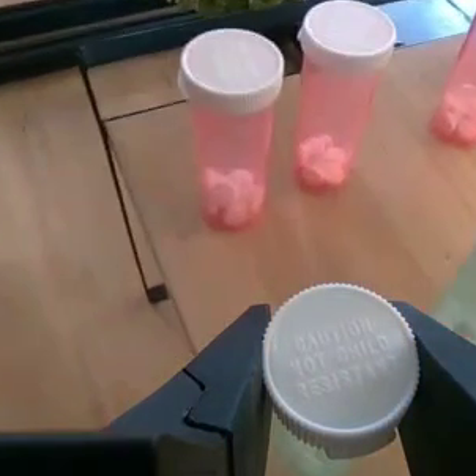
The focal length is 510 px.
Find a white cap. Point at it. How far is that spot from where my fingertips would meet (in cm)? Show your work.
Where the fingertips would meet: pixel (334, 322), depth: about 10.9 cm
White cap: pixel (339, 338), depth: about 8.8 cm
Forward = object depth - fingertip depth = 8.8 - 10.9 = -2.1 cm
Right of the fingertips: about -0.1 cm
Down from the fingertips: about -0.1 cm
Total distance = sqrt(forward^2 + right^2 + down^2) = sqrt((-2.1)^2 + (-0.1)^2 + (-0.1)^2) = 2.1 cm
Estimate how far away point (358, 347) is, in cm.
8.7
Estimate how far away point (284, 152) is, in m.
0.195
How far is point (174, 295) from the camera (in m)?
0.160
